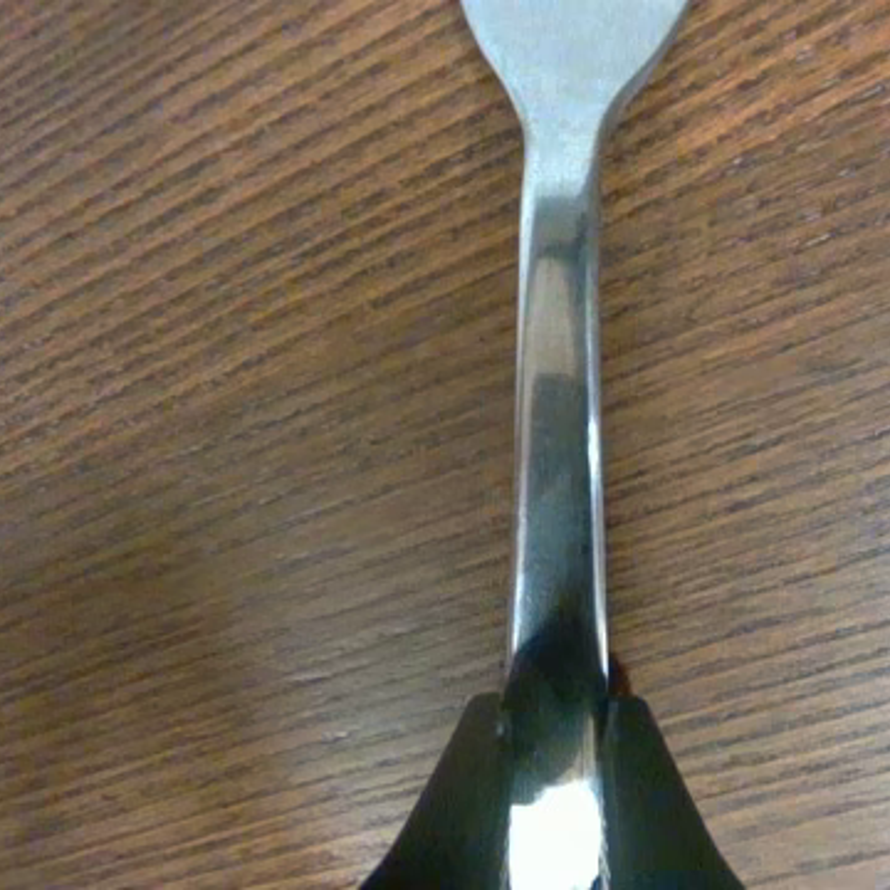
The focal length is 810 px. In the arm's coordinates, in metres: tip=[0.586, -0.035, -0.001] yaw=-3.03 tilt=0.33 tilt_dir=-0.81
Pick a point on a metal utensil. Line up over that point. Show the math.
Metal utensil: at (559, 372)
Going straight down, the gripper lands at: (549, 736)
Error right in the image ≈ 0.002 m
Error up in the image ≈ 0.043 m
Image right, in the arm's axes = (cos(yaw), sin(yaw)) = (cos(-3.03), sin(-3.03)) = (-0.994, -0.111)
Image up, in the arm's axes = (-sin(yaw), cos(yaw)) = (0.111, -0.994)
Move = error right × image right + error up × image up = 0.002 × (-0.994, -0.111) + 0.043 × (0.111, -0.994) = (0.003, -0.043) m
New position = tip + move = (0.586, -0.035) + (0.003, -0.043) = (0.589, -0.078) m
Length of the move = √(0.003² + (-0.043)²) = 0.043 m
Lined up before moving (within 0.02 m)? 0.043 ≥ 0.02, so no
